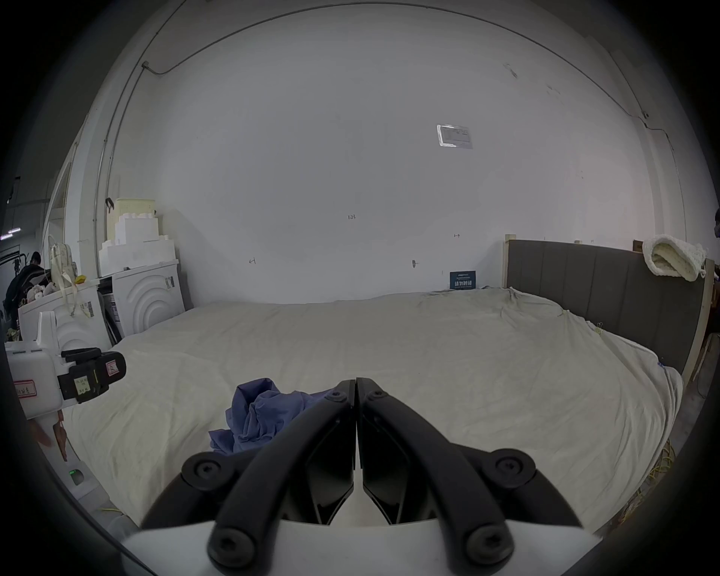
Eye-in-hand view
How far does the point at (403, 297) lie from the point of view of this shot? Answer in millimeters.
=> 1140 mm.
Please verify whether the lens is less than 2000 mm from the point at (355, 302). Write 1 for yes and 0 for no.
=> 1
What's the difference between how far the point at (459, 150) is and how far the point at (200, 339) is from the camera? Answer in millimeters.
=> 356 mm.
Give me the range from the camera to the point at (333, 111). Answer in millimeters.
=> 1009 mm.
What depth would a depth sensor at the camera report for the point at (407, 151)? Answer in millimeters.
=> 1060 mm.
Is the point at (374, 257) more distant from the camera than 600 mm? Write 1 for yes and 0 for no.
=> 1
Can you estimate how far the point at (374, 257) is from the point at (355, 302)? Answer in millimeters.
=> 286 mm.
